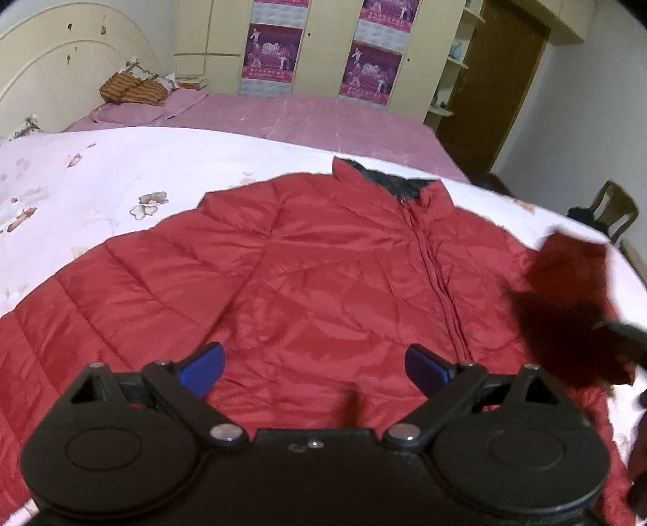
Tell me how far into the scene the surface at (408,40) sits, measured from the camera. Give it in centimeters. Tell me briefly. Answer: The surface at (408,40) sits 162.2 centimeters from the camera.
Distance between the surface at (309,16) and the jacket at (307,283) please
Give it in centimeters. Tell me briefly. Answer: The straight-line distance between the surface at (309,16) and the jacket at (307,283) is 219.3 centimeters.
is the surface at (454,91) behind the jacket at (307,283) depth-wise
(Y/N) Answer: Y
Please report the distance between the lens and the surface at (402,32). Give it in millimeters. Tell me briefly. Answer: The depth of the surface at (402,32) is 1581 millimeters.
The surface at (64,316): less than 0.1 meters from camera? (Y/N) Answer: N
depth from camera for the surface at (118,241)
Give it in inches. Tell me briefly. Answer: The surface at (118,241) has a depth from the camera of 8.7 inches.
